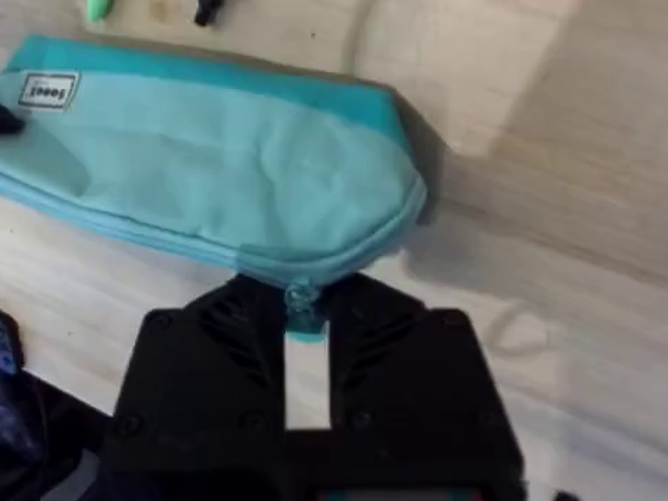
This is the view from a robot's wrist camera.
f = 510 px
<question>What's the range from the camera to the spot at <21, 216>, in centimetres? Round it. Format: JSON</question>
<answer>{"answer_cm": 36}</answer>
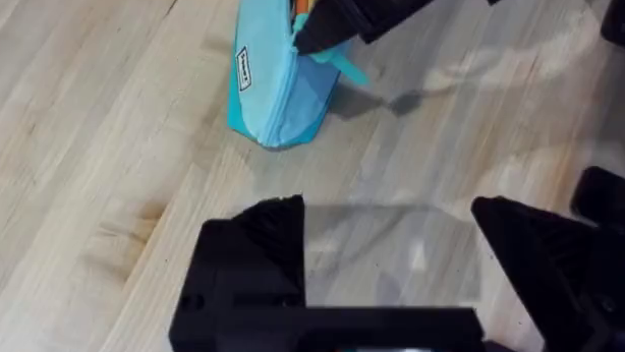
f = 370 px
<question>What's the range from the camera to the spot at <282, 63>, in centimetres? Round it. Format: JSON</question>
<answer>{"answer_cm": 25}</answer>
